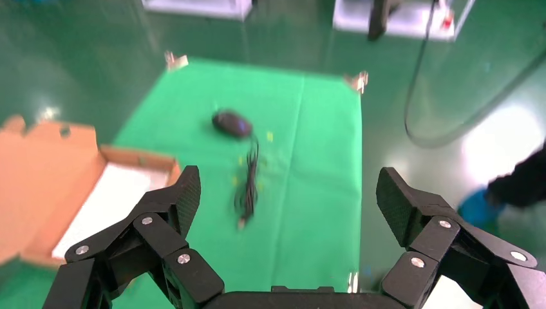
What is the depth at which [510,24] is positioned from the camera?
2428mm

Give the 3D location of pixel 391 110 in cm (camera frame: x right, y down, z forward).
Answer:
(73.4, -29.6, 174.5)

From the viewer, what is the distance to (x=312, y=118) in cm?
73.2

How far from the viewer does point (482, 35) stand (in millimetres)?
2312

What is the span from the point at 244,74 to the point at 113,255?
0.803 meters

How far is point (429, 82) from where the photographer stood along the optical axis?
191.3 centimetres

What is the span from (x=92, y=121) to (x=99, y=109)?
4.63 inches

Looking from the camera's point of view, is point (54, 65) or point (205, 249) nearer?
point (205, 249)

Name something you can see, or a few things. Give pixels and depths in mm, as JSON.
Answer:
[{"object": "mouse", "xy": [232, 122], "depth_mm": 678}]

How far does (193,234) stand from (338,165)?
1.125ft

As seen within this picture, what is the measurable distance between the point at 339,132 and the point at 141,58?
1.997 m

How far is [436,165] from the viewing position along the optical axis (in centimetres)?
147.0

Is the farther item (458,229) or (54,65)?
(54,65)

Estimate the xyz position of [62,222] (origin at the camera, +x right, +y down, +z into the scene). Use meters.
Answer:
(-0.395, 0.121, 0.520)

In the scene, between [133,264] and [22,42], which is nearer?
[133,264]

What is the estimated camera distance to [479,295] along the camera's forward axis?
0.327 ft

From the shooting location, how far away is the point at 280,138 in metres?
0.684

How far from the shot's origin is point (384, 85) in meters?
1.900
